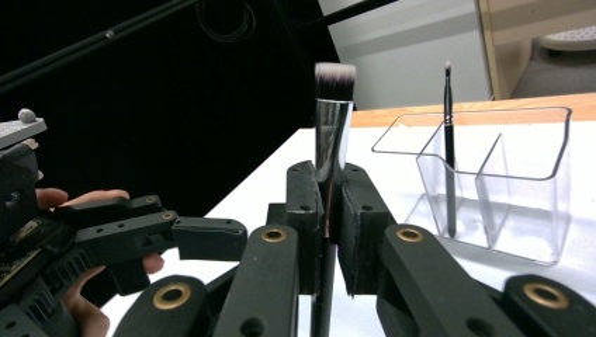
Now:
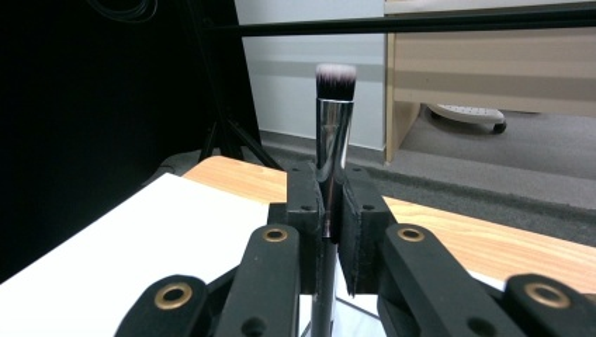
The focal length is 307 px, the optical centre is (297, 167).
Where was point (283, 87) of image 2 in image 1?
[371, 66]
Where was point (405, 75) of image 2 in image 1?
[504, 13]
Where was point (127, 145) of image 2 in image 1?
[250, 142]
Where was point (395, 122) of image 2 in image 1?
[501, 69]
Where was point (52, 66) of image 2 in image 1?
[193, 88]
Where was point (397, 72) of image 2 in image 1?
[493, 14]
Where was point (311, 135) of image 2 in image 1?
[409, 104]
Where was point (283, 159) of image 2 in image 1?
hidden
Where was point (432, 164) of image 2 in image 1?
hidden
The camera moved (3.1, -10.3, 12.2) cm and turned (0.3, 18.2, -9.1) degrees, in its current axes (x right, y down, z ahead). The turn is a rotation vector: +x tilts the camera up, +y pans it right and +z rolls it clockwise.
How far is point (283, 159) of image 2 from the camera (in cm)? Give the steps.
Same point in image 1: hidden, so can't triangulate
Depth ≈ 165.7 cm
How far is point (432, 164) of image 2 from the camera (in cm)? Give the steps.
Same point in image 1: hidden, so can't triangulate
Depth ≈ 146.6 cm
